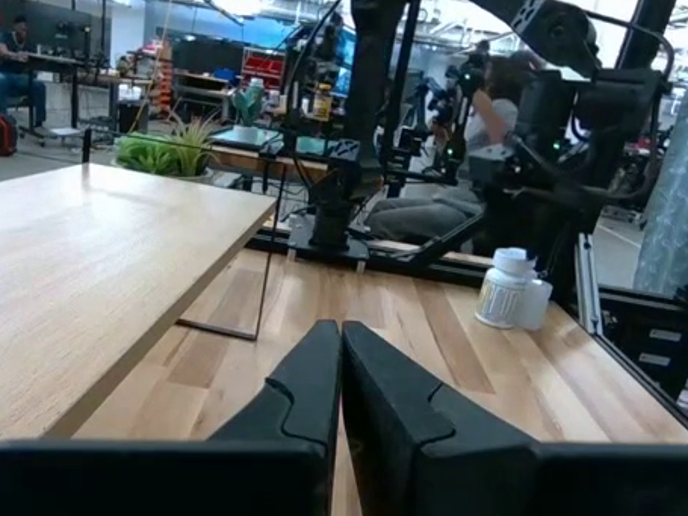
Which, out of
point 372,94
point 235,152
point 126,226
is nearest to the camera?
point 126,226

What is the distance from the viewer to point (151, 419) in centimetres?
36.3

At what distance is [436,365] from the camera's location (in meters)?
0.527

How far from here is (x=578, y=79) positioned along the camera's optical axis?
651mm

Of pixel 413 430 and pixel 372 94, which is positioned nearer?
pixel 413 430

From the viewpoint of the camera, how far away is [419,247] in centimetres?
82.8

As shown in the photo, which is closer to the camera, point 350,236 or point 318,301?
point 318,301

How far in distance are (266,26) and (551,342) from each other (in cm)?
465.8

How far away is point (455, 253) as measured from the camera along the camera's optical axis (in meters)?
0.893

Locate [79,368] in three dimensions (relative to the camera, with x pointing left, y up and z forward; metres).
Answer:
(0.107, -0.045, 0.188)

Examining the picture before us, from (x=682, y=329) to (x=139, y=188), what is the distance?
2.733 ft

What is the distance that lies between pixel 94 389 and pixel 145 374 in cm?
24.8

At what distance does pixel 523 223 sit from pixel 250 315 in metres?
0.476

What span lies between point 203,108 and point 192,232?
483.7 centimetres

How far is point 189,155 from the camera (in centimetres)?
61.6

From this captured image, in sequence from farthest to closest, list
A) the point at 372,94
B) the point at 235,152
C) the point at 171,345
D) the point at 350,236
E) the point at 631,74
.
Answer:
the point at 235,152, the point at 350,236, the point at 372,94, the point at 631,74, the point at 171,345

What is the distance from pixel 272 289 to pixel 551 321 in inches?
15.62

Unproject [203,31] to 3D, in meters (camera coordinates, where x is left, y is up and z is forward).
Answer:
(1.368, 2.202, 4.641)

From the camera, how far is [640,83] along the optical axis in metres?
0.562

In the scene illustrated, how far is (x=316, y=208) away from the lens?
812 mm

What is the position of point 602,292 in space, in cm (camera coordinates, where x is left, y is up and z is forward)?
(-41.4, -5.6, 82.1)

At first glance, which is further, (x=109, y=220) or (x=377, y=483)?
(x=109, y=220)

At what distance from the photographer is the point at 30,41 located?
14.632 feet
